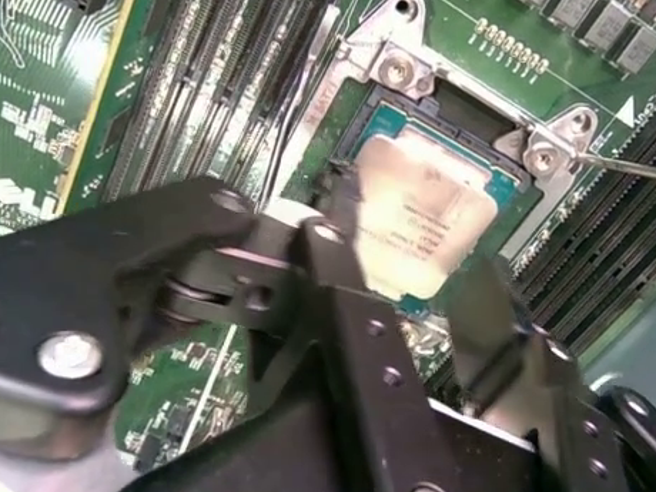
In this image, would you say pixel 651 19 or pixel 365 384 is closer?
pixel 365 384

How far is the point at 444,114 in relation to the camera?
0.496 feet

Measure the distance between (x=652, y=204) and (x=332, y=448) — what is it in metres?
0.136

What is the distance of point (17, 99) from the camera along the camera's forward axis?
15.6cm

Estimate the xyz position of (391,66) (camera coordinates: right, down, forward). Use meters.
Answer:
(0.016, -0.045, 0.142)

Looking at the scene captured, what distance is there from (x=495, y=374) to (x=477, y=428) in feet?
0.128

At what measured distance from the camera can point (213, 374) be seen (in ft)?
0.666

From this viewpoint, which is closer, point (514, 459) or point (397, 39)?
point (514, 459)

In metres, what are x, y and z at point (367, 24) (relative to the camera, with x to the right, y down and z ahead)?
(0.010, -0.054, 0.142)

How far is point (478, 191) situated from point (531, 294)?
0.045 m

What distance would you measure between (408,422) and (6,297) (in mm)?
51

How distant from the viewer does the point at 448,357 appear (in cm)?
19.2

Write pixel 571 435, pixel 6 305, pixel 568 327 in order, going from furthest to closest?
pixel 568 327 > pixel 571 435 > pixel 6 305

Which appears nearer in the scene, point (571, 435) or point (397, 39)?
point (571, 435)

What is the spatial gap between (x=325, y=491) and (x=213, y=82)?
11.3 centimetres

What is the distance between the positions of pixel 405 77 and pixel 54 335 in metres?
0.106

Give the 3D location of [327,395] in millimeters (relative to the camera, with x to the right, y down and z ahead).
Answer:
(0, 21, 79)

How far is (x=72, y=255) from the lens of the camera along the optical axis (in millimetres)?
79

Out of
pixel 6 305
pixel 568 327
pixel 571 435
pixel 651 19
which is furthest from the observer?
pixel 568 327

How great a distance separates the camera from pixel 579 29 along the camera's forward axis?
136mm

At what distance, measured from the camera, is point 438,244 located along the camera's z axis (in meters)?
0.163

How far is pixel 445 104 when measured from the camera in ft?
0.492

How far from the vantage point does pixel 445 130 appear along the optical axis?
0.151 meters
